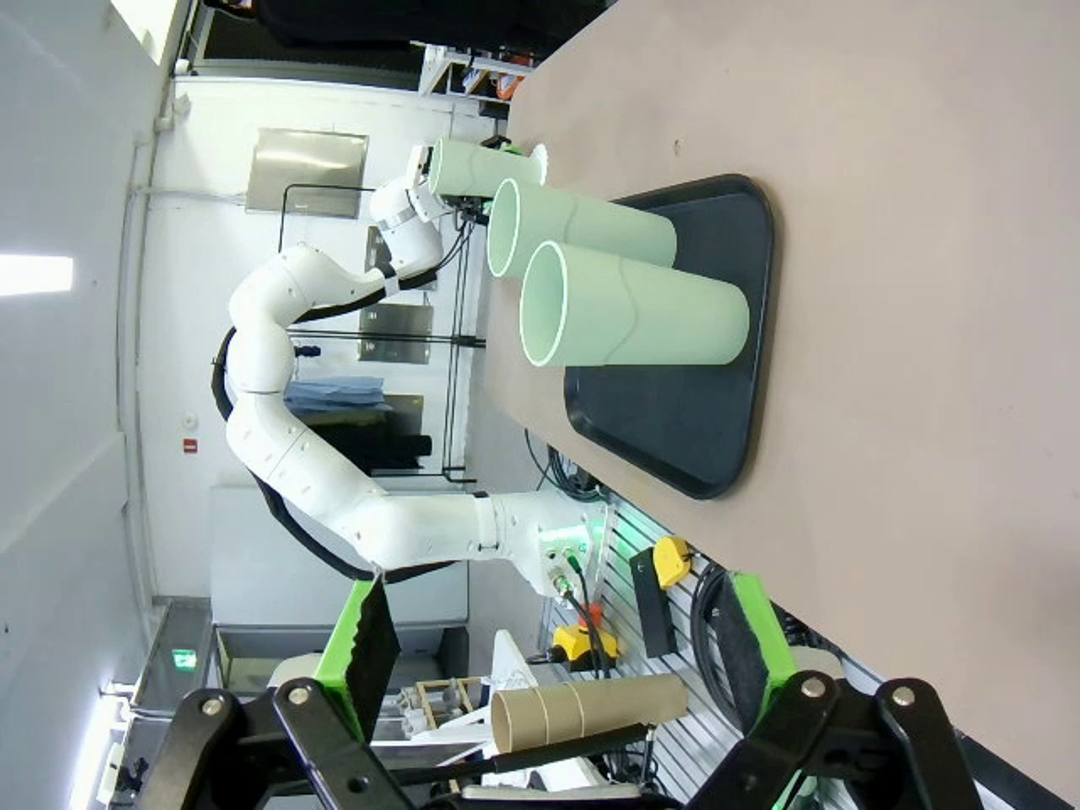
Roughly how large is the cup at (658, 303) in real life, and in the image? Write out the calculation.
Physical size ≈ 17.1 cm
Opposite edges: (520, 303), (746, 303)
Size in the image = 746 - 520 = 226 px
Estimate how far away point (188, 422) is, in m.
3.871
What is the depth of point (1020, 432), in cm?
24.1
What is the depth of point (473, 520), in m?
0.944
